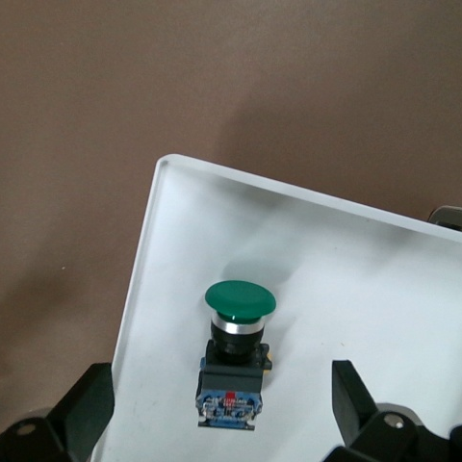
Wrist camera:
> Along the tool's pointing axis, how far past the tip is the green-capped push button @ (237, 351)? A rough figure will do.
The green-capped push button @ (237, 351) lies ahead of the gripper tips, along the gripper axis, by 5 cm.
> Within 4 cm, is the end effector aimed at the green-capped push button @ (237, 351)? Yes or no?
Yes
